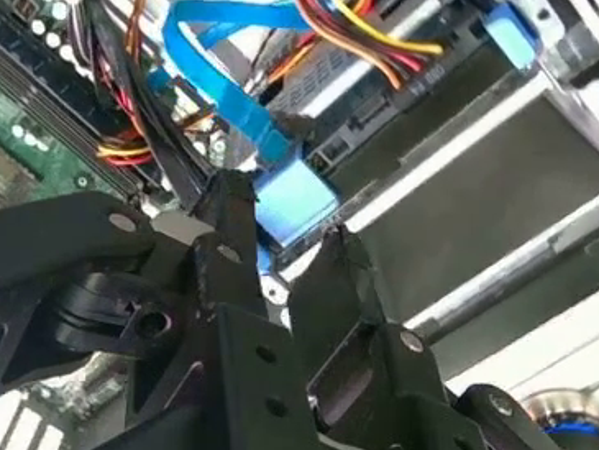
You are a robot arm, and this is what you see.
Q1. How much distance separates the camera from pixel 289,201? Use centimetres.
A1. The camera is 22.1 centimetres from pixel 289,201.

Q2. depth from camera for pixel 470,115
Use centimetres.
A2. Its depth is about 21.3 centimetres.

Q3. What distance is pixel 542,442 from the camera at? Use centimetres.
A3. Looks like 11.0 centimetres.

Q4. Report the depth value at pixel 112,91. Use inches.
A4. Somewhere near 11.5 inches.

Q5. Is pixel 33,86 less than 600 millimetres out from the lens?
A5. yes

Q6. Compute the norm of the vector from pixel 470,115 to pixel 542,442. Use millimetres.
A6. It comes to 125 millimetres.

